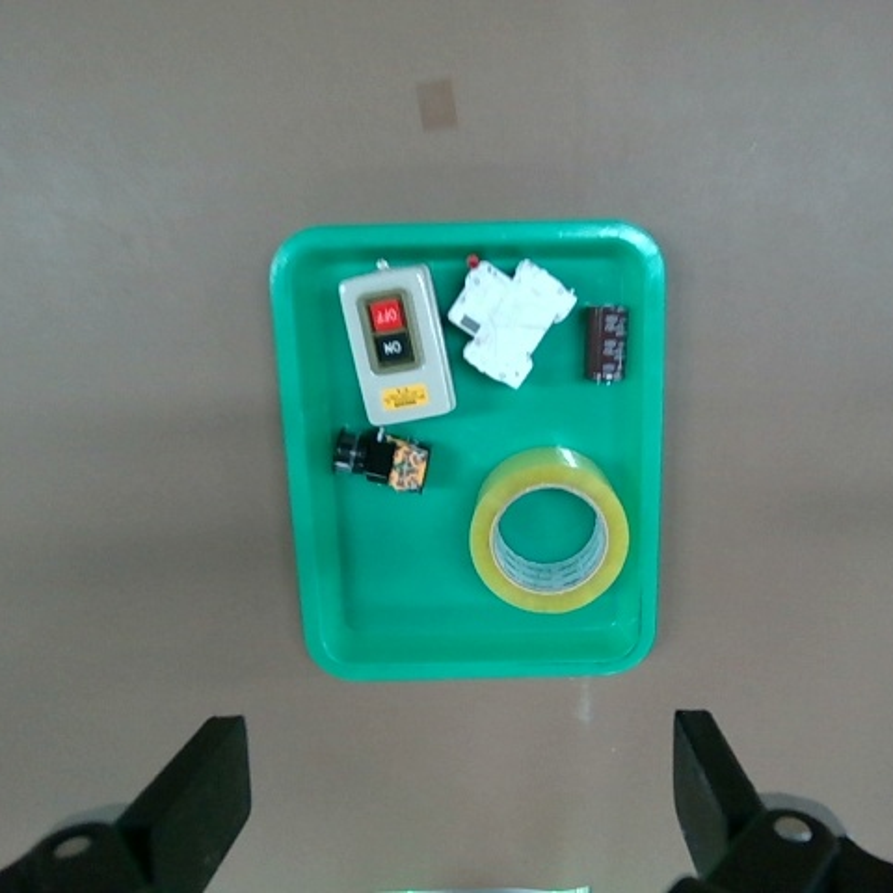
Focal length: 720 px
Question: Please report the distance between the fingertips and the tape at (547, 586). [inches]
Answer: 14.1 in.

Question: Is the gripper pointing at the green tray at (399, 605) tightly enough, meaning within 2 in? Reply YES or NO.
Answer: NO.

Question: Depth to the green tray, please. [inches]
Answer: 22.3 in.

